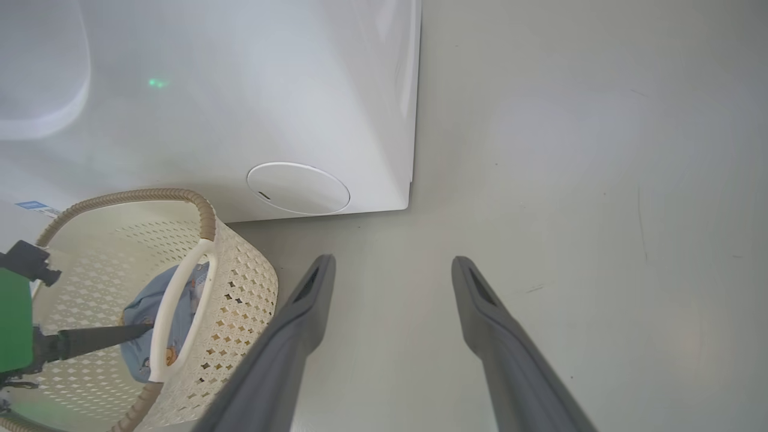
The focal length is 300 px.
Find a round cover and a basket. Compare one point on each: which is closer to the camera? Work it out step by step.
Round cover: at (298, 188), depth ≈ 32.2 cm
Basket: at (240, 281), depth ≈ 28.4 cm
Depths: 28.4 < 32.2
Answer: basket
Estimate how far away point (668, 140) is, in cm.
30.8
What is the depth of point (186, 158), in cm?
27.9
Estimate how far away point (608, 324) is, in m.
0.26
